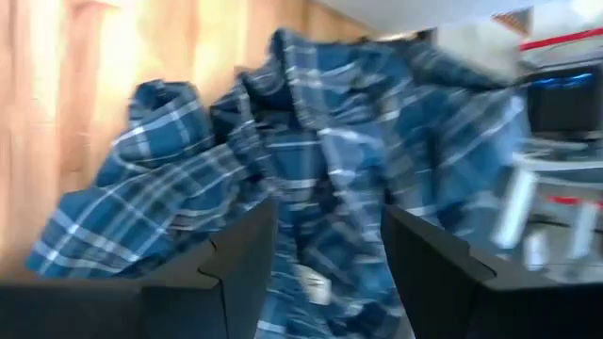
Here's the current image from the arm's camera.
### If you stretched a string from the plaid folds at (311, 189) straight to point (147, 17), how long would it be?
A: 10 centimeters
B: 19 centimeters
B

### Point (45, 250) and point (17, 139): which one is nearer to the camera?
A: point (45, 250)
B: point (17, 139)
A

### Give the range difference of point (362, 27) relative to the plaid folds at (311, 189).
A: 8 centimeters
B: 15 centimeters
B

### Is point (107, 66) at a shallower depth than point (438, 268)?
A: Yes
B: No
B

